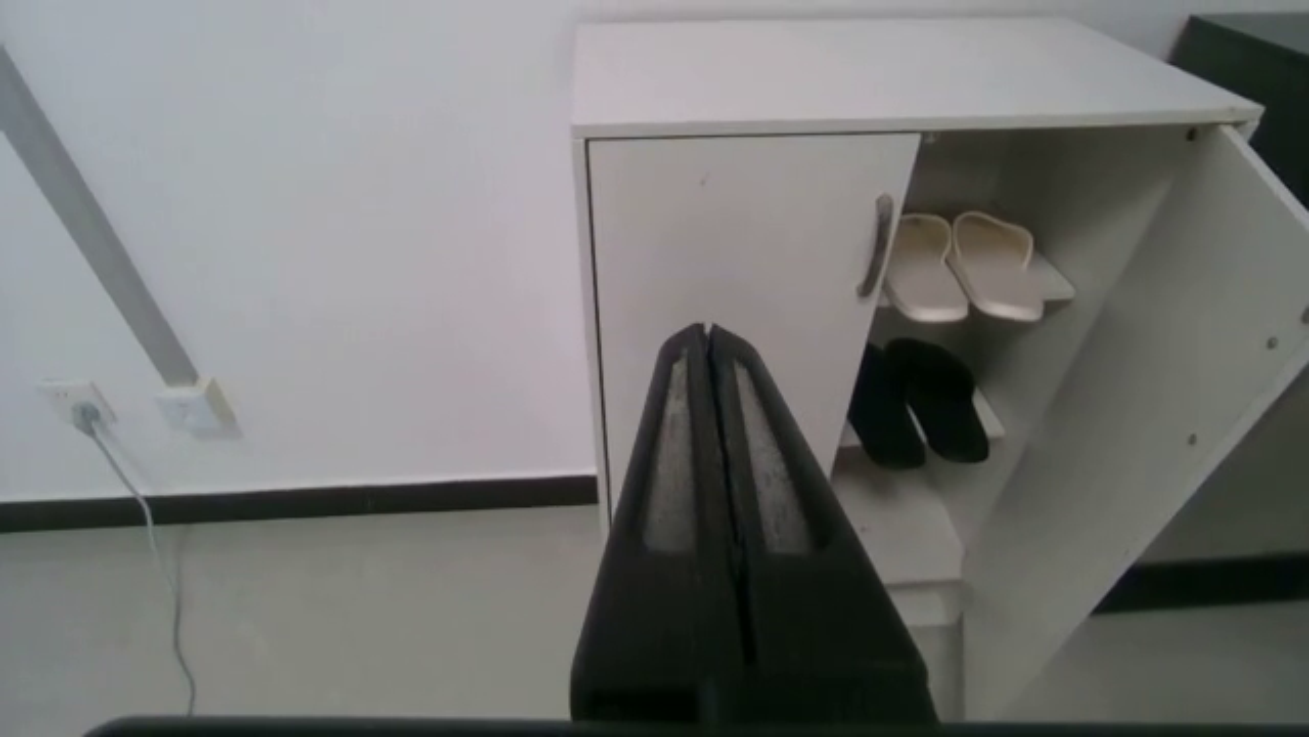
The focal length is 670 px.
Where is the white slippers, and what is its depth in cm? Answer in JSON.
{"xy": [972, 261], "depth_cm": 69.9}
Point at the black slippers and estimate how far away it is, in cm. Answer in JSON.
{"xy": [915, 400], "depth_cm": 86.4}
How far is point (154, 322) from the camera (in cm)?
87.3
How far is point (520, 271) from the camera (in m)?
0.872
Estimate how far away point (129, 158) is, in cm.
74.3
